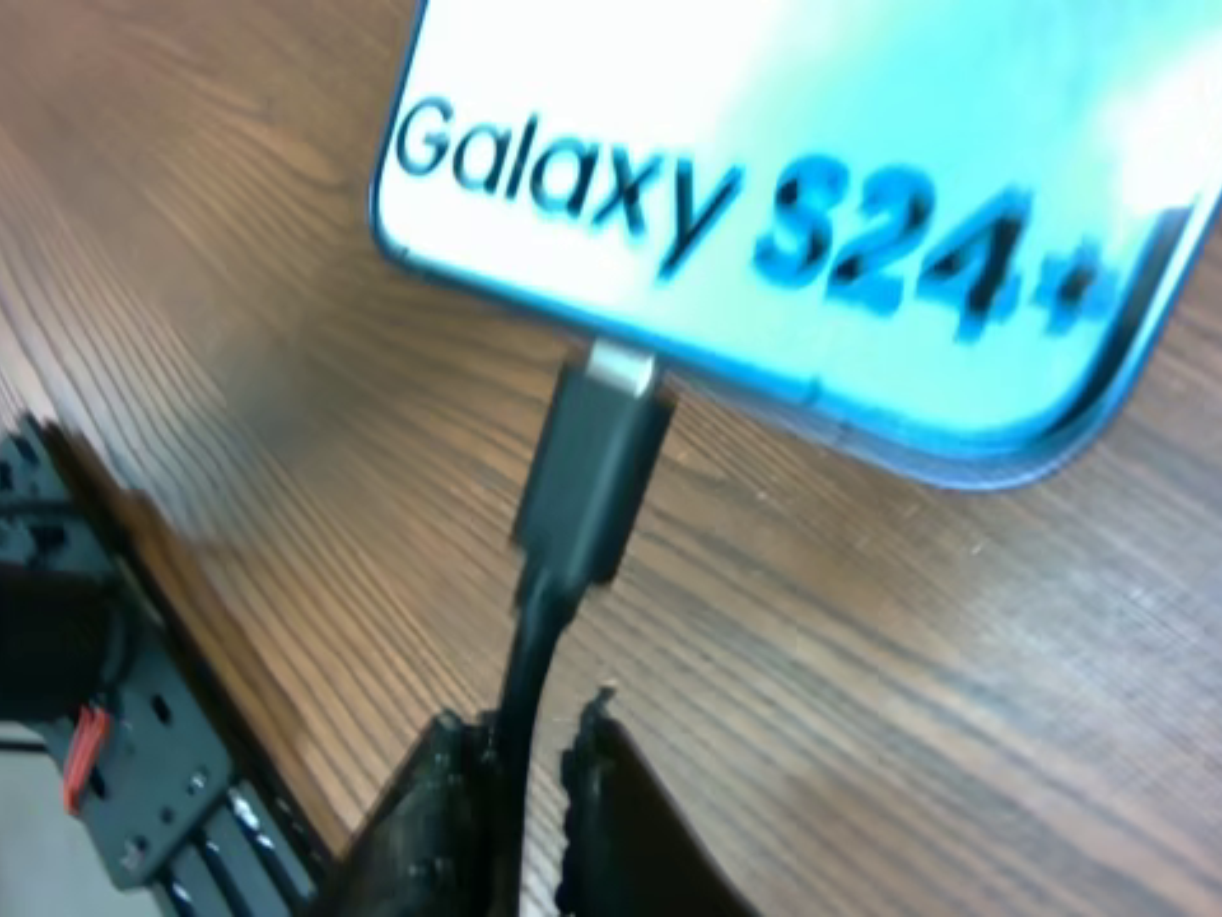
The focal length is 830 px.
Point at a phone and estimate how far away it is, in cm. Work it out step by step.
Location: (861, 199)
Edges: (380, 244), (1197, 244)
Size in the image = 1197 − 380 = 817 px
True size ≈ 7.0 cm
Distance = focal length × true size ÷ size in the image = 830 × 7.0 ÷ 817 = 7.1 cm
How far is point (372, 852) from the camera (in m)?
0.062
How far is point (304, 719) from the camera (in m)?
0.335
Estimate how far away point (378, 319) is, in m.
0.383
